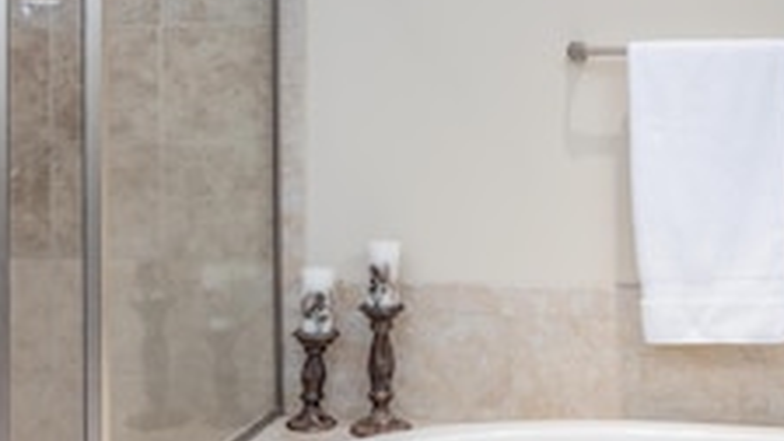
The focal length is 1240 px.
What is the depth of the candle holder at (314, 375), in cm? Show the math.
Edge pixels: (319, 333), (310, 433)
Real size ≈ 21.9 cm
Size in the image = √((319 − 310)² + (433 − 333)²) = 100 px
Depth = focal length × real size / size in the image = 1240 × 21.9 / 100 = 271.6 cm
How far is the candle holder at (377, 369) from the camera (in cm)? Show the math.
Edge pixels: (380, 304), (380, 435)
Real size ≈ 28.2 cm
Size in the image = 435 − 304 = 131 px
Depth = focal length × real size / size in the image = 1240 × 28.2 / 131 = 266.9 cm
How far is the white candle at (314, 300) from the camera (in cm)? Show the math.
Edge pixels: (319, 266), (314, 336)
Real size ≈ 15.1 cm
Size in the image = √((319 − 314)² + (336 − 266)²) = 70 px
Depth = focal length × real size / size in the image = 1240 × 15.1 / 70 = 267.5 cm
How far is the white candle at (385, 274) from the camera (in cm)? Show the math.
Edge pixels: (383, 239), (382, 310)
Real size ≈ 15.0 cm
Size in the image = √((383 − 382)² + (310 − 239)²) = 71 px
Depth = focal length × real size / size in the image = 1240 × 15.0 / 71 = 262.0 cm
